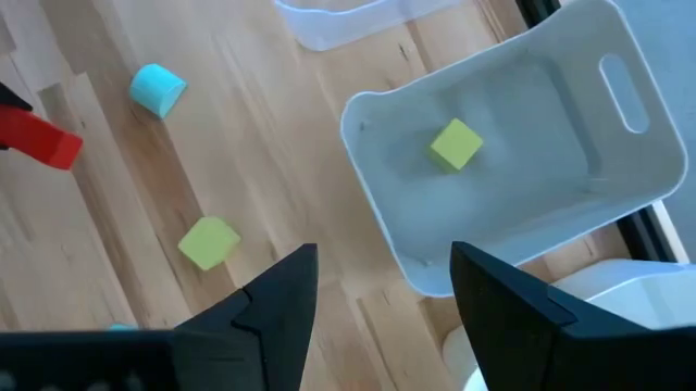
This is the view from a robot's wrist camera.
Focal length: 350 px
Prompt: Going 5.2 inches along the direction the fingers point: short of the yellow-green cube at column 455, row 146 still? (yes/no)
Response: Yes.

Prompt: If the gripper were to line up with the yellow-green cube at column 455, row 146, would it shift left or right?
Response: Right.

